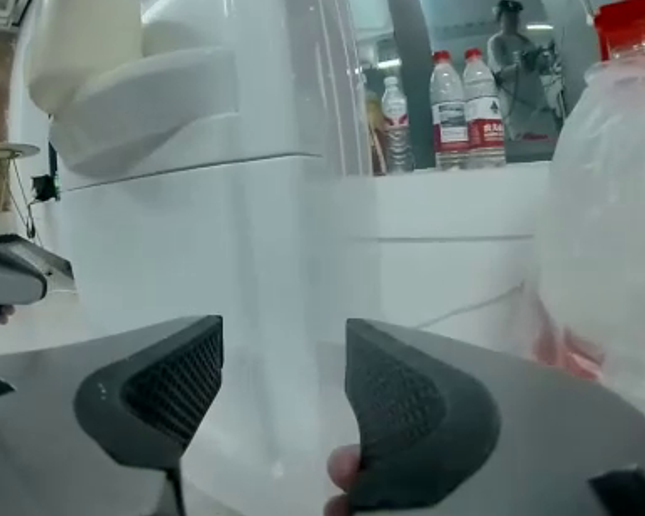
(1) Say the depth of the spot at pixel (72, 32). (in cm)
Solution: Roughly 6.5 cm from the viewpoint.
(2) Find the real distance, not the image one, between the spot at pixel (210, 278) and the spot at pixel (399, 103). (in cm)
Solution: 57.3 cm or so.
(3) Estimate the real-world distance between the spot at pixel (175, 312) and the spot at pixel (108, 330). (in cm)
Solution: About 10.7 cm.
